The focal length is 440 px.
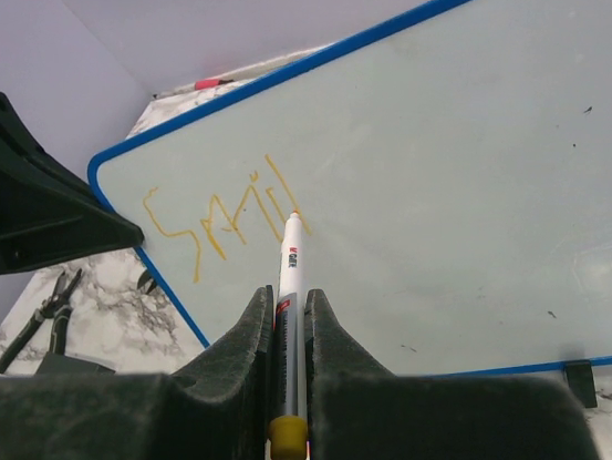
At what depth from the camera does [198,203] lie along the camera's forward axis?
251 millimetres

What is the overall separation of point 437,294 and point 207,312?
0.498 feet

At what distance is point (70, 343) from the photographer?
525 millimetres

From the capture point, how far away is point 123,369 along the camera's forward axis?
1.488 feet

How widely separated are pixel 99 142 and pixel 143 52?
18.1 cm

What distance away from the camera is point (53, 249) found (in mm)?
266

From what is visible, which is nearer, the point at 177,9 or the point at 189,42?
the point at 177,9

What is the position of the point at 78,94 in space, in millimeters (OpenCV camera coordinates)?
(-399, -236, 768)

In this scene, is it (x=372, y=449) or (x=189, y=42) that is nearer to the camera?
(x=372, y=449)

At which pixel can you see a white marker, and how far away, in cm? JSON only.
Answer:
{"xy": [291, 257], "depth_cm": 17.2}

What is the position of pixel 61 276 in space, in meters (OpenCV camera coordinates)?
(-0.348, 0.066, 0.617)

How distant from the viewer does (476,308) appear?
0.24 metres

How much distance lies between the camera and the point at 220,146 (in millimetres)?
229

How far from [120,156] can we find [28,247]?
8.3 centimetres

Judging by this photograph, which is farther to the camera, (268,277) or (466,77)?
(268,277)

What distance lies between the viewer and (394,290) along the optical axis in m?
0.25

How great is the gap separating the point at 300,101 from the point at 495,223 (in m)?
0.11

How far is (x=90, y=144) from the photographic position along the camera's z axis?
786mm
